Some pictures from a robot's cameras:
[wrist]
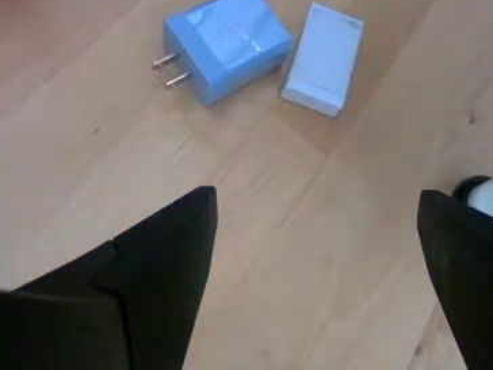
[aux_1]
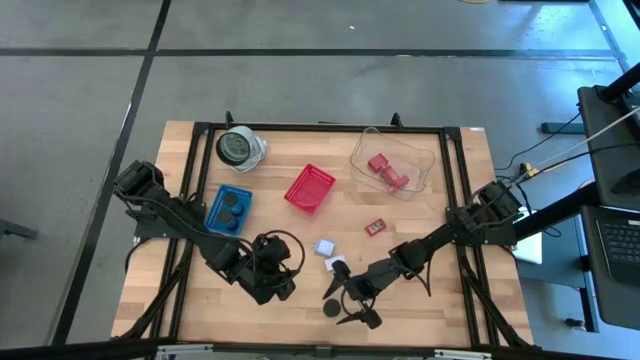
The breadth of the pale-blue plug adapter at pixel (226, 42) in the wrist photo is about 2.3 inches.
